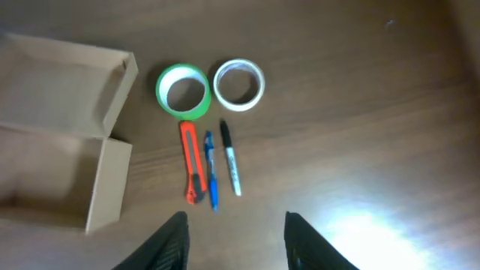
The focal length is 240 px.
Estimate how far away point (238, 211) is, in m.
0.442
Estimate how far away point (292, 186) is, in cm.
45.1
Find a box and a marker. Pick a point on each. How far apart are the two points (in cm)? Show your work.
Box: at (67, 79), depth ≈ 42.7 cm
Marker: at (223, 128), depth ≈ 45.4 cm
Difference in the image plane ≈ 28.8 cm
Depth difference = 45.4 − 42.7 = 2.7 cm
Total distance = √(difference in the image plane² + depth difference²) = √(28.8² + 2.7²) = 28.9 cm
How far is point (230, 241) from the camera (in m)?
0.435
